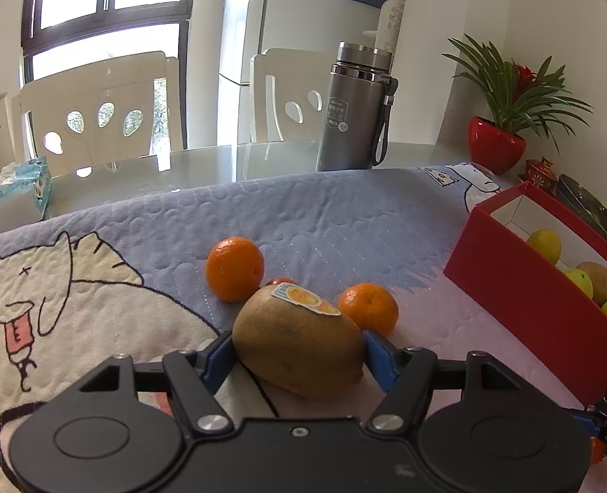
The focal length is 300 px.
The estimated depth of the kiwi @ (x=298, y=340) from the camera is 0.117 meters.
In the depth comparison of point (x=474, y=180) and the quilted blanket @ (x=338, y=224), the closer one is the quilted blanket @ (x=338, y=224).
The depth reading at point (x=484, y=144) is 0.578 meters.
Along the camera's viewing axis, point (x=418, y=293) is 0.211 meters out.
